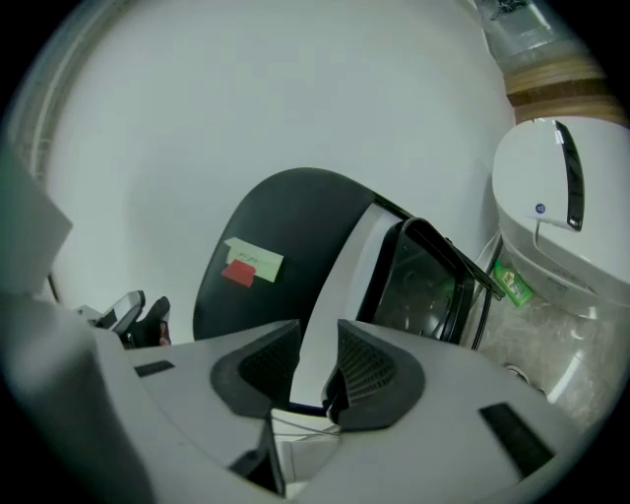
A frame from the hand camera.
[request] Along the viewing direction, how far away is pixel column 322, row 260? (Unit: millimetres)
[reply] 220 millimetres
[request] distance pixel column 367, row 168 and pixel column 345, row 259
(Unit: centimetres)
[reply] 20.0 centimetres
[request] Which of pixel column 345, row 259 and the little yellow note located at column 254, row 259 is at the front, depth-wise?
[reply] the little yellow note located at column 254, row 259
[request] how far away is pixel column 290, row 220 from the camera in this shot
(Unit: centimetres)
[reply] 21.7 centimetres
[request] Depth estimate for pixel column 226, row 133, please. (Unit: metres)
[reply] 0.231 metres
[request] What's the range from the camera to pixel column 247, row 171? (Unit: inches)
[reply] 10.2 inches
